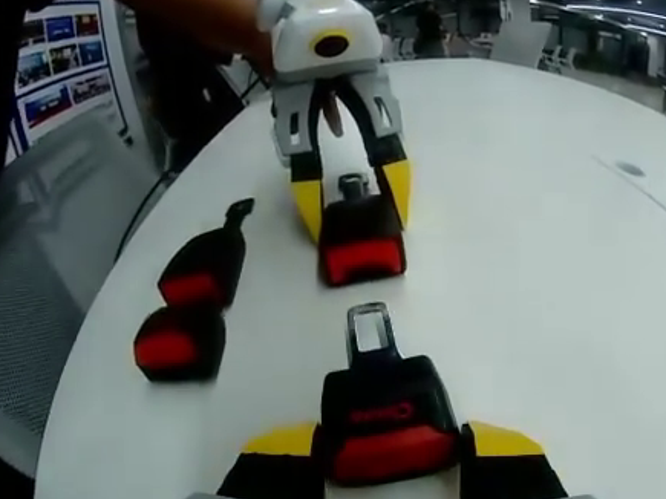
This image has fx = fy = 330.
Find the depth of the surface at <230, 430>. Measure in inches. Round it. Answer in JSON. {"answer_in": 5}
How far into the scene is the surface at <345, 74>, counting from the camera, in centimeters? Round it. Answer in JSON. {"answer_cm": 22}
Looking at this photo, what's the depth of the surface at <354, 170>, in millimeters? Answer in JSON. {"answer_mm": 350}
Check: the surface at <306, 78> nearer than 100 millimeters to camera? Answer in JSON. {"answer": false}
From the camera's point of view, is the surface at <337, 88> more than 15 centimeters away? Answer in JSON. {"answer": true}
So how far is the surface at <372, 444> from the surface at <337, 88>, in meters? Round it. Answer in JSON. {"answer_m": 0.24}
